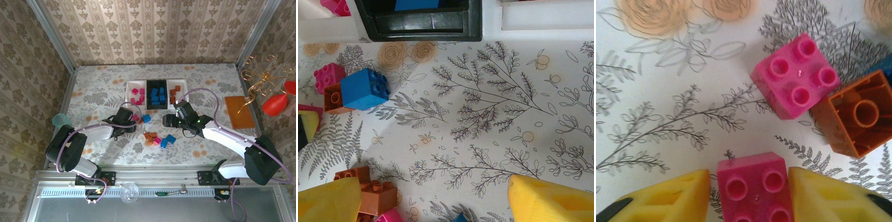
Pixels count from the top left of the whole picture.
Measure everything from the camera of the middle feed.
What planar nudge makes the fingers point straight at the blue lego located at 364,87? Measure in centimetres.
7.0 to the left, 0.6 up
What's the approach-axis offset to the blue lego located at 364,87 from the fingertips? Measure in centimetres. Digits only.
12.8
